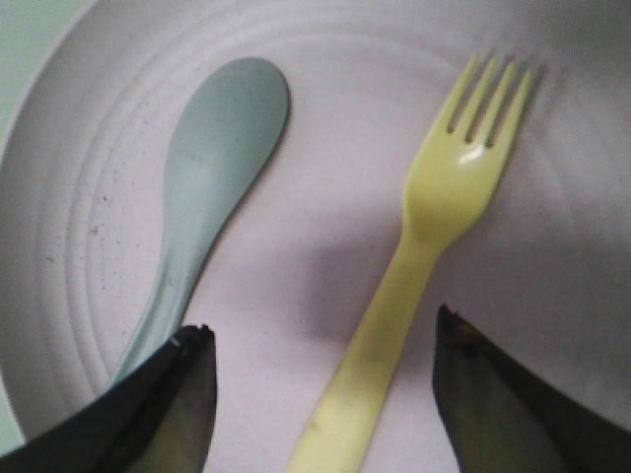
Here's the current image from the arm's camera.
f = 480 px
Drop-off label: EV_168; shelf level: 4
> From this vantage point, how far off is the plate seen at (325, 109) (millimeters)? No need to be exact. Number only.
164
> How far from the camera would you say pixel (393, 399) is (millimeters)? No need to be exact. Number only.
164
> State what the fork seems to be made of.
The fork seems to be made of plastic.
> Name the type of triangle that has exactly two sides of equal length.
It is called an isosceles triangle.
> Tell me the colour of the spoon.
The spoon is a muted grey-green.
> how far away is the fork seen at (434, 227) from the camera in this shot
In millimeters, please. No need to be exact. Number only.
153
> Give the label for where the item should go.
EV_168
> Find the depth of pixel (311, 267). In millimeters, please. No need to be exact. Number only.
169
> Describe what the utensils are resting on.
They are resting on a pale, round dish with faint ridges near its rim.
